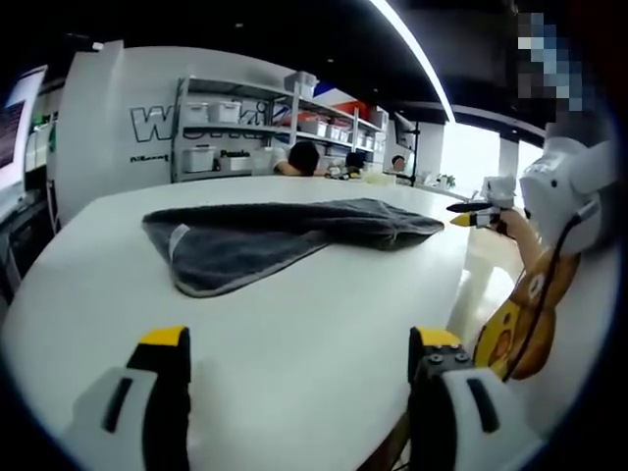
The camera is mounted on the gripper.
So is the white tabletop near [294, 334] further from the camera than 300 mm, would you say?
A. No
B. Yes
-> A. No
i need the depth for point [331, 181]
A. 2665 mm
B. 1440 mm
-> B. 1440 mm
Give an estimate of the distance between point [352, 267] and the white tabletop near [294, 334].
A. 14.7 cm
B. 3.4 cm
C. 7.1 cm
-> A. 14.7 cm
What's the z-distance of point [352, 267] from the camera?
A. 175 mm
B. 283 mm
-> B. 283 mm
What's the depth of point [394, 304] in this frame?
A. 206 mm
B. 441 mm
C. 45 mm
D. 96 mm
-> A. 206 mm
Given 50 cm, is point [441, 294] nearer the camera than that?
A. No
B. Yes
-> B. Yes
